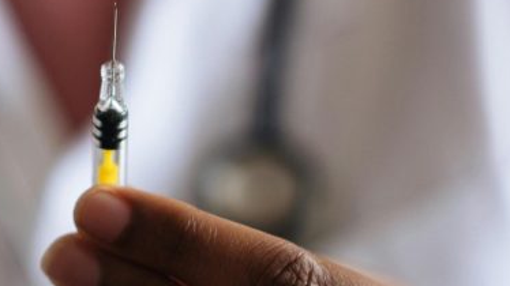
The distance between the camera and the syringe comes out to 15.5 inches.
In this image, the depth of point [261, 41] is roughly 23.9 inches.
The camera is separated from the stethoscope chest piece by 22.5 inches.
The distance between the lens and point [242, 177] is 22.5 inches.
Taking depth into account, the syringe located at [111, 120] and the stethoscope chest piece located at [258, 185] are 7.3 inches apart.
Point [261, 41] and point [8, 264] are 5.0 inches apart.
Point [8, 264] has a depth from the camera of 23.0 inches.
